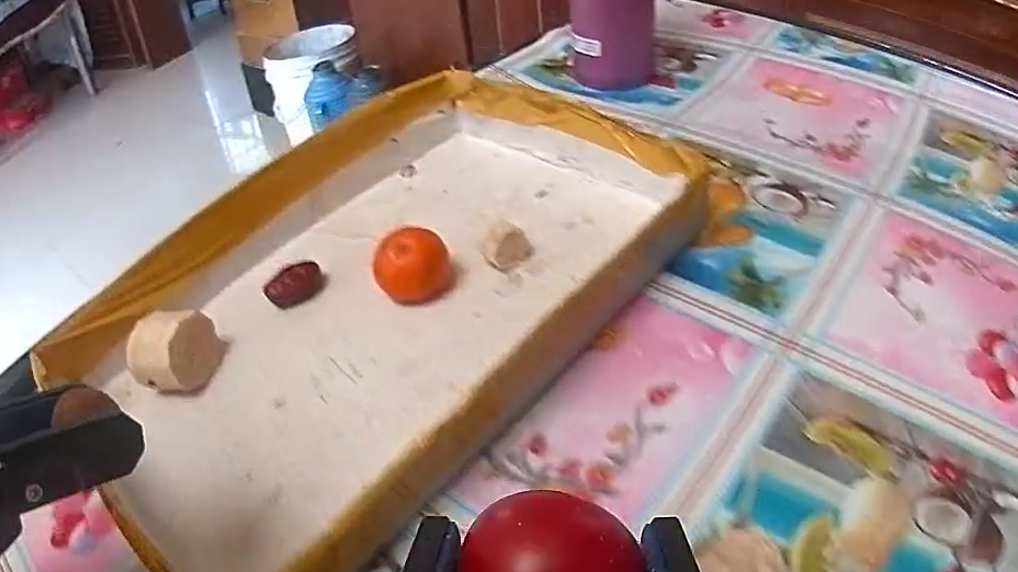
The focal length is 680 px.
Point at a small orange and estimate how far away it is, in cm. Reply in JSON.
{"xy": [410, 265], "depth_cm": 29.6}
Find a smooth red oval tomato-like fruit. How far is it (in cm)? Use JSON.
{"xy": [550, 571], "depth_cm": 10.7}
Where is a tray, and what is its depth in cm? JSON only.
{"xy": [342, 408], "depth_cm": 27.1}
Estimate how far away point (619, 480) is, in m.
0.241
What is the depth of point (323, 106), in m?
1.620
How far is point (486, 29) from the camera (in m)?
1.430
